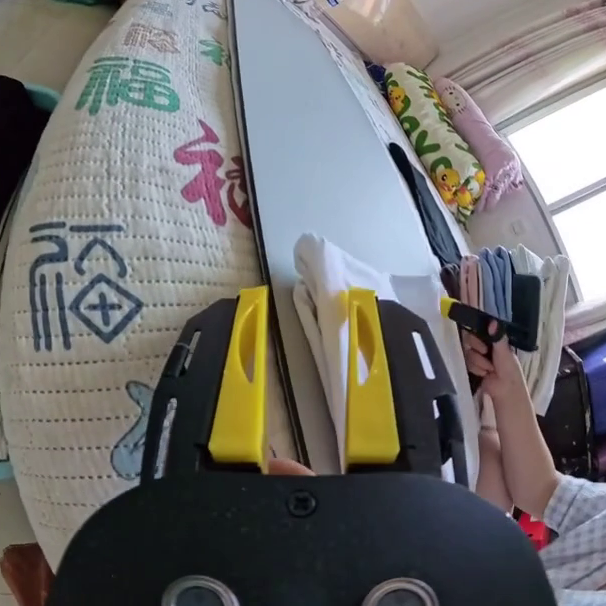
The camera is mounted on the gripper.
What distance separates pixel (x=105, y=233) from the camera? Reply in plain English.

From the lens, pixel (x=105, y=233) is about 147mm away.

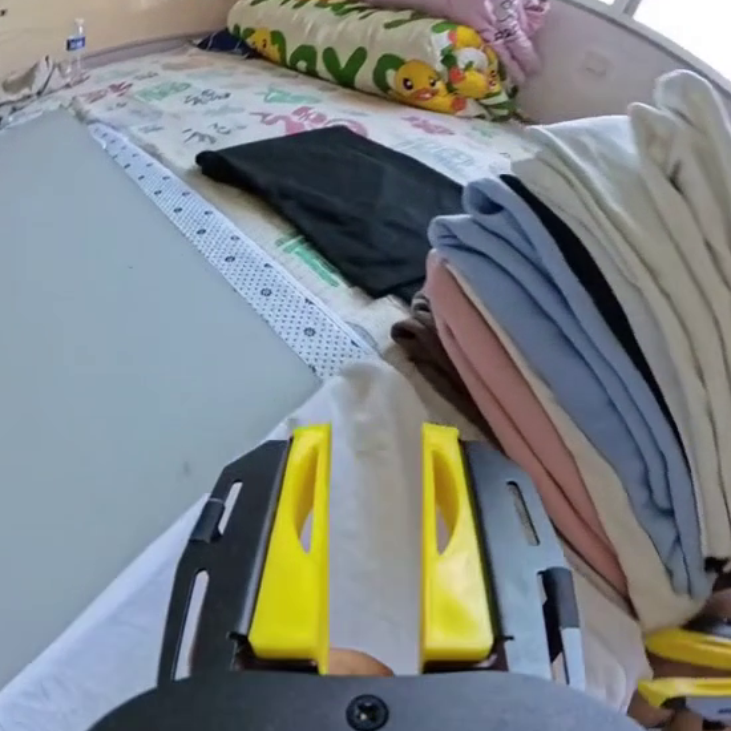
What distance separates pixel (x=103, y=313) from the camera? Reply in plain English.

From the lens, pixel (x=103, y=313) is about 319mm away.

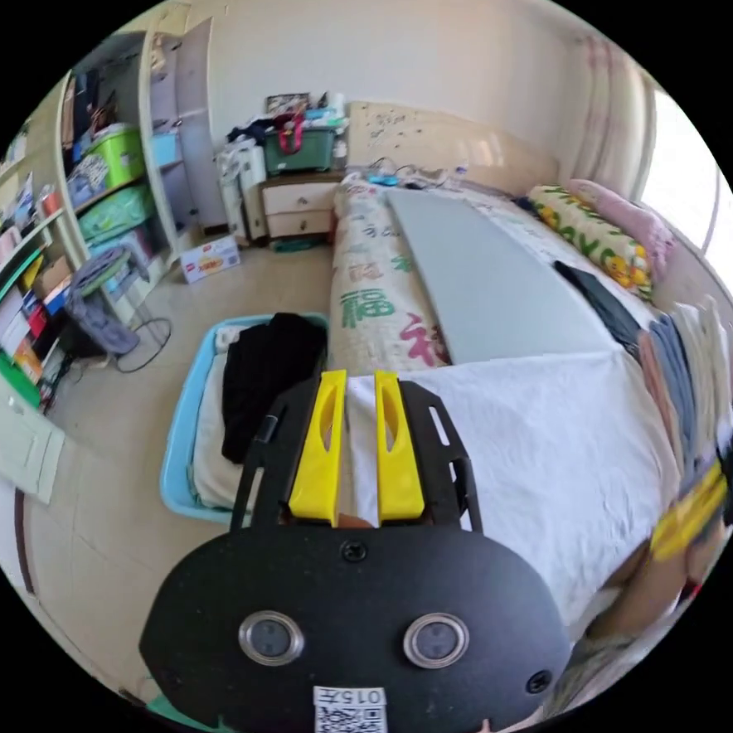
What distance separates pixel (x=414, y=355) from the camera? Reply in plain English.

From the lens, pixel (x=414, y=355) is about 354mm away.

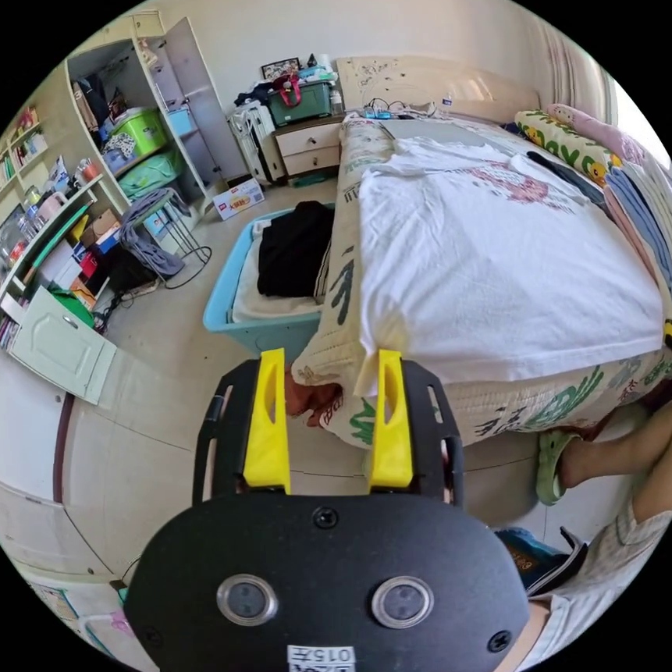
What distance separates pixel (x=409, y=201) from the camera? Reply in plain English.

From the lens, pixel (x=409, y=201) is about 289mm away.

